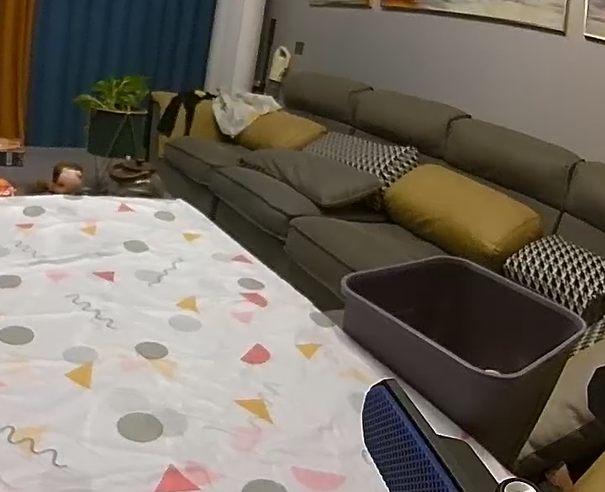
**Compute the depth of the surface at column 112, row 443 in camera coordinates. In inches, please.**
11.8 in

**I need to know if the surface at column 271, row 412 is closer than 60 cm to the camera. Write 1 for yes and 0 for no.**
1

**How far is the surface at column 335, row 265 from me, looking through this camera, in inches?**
65.9 in

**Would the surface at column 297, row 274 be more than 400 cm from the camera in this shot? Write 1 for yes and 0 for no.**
0

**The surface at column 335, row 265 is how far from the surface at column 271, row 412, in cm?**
129.7 cm

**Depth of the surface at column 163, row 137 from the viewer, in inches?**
112.6 in

